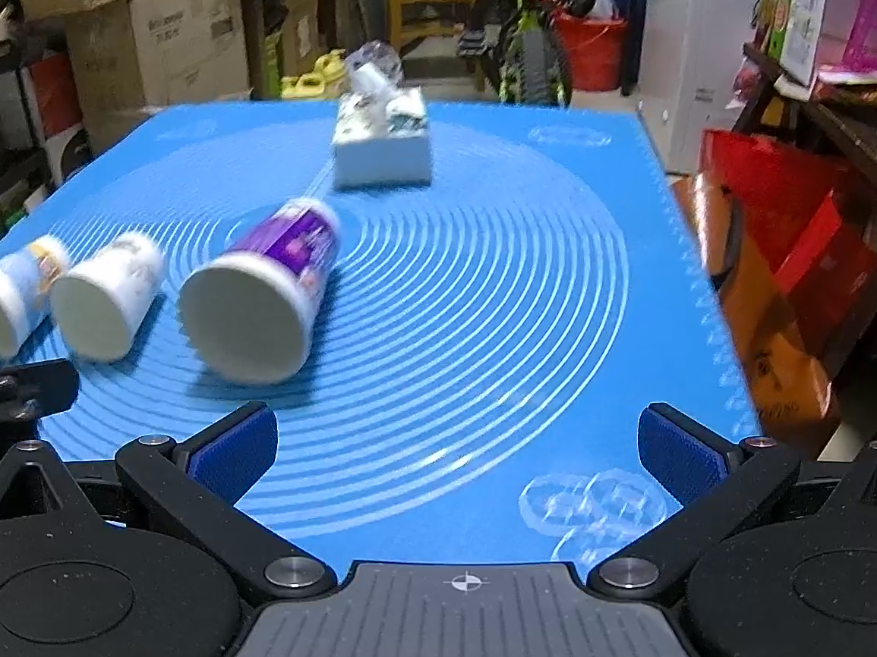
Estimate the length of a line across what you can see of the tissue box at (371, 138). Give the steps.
Physical span: about 8.7 cm
Opposite edges: (333, 141), (428, 135)
Span in the image = sqrt((428 - 333)^2 + (141 - 135)^2) = 95 px
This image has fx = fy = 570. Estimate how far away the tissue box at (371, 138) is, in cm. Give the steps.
Distance from the camera = focal length * physical span / span in the image = 570 * 8.7 / 95 = 52.2 cm
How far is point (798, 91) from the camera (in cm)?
83.4
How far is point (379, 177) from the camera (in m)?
0.516
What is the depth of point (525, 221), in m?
0.470
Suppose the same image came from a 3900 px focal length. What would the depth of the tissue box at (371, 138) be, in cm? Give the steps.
Distance from the camera = focal length * physical span / span in the image = 3900 * 8.7 / 95 = 357.2 cm
